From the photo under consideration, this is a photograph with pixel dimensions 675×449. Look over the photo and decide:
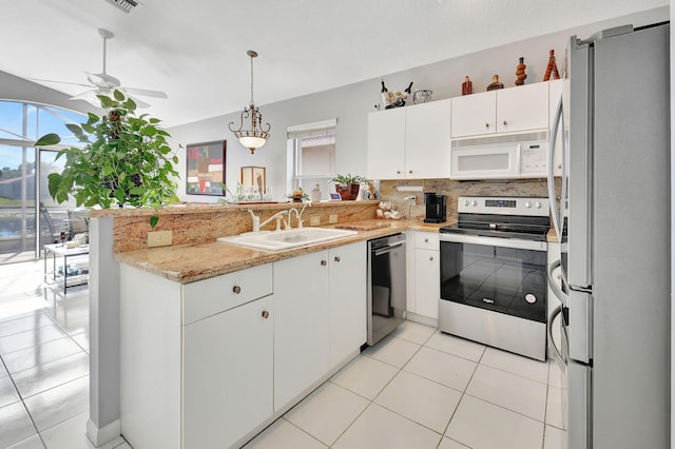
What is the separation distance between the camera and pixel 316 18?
276cm

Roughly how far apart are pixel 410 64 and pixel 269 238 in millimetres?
2657

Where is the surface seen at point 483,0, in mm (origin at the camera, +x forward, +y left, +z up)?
(2402, -1126, 1728)

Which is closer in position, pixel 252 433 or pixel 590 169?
pixel 590 169

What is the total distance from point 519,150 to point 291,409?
2.57 meters

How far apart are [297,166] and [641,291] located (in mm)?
4303

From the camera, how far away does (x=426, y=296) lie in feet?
9.20

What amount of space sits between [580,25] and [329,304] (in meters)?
3.20

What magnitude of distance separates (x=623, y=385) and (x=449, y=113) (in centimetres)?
245

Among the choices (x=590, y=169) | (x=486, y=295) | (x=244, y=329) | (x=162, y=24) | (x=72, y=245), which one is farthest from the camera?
(x=72, y=245)

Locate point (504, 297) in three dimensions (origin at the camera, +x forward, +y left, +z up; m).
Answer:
(2.40, -1.29, -0.56)

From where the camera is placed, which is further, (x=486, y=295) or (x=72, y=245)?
(x=72, y=245)

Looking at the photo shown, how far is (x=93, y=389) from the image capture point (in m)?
1.50

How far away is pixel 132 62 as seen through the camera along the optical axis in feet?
13.3

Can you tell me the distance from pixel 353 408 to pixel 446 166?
2.21 meters

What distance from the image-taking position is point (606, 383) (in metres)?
1.03

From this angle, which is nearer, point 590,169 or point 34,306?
point 590,169

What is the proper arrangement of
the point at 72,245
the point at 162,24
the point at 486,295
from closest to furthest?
the point at 486,295 → the point at 162,24 → the point at 72,245

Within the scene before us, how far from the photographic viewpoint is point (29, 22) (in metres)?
3.48

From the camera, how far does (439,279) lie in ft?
8.90

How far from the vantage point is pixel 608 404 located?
3.37 feet

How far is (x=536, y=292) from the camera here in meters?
2.27

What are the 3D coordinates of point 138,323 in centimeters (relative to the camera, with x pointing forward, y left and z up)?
(139, 89, -44)
